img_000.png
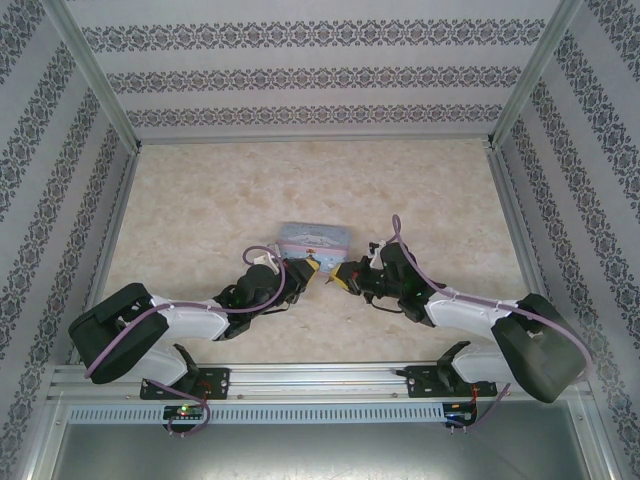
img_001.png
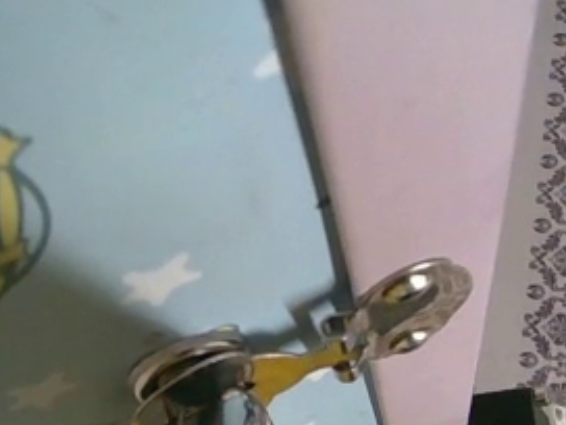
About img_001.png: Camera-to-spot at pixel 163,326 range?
I'd estimate 2.9 in.
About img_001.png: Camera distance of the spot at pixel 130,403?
Its depth is about 3.4 in.
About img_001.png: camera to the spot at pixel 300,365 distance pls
3.5 in.
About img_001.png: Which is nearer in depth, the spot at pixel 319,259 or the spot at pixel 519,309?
It looks like the spot at pixel 319,259 is nearer.
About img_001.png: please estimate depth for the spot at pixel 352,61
About 2.1 in from the camera.
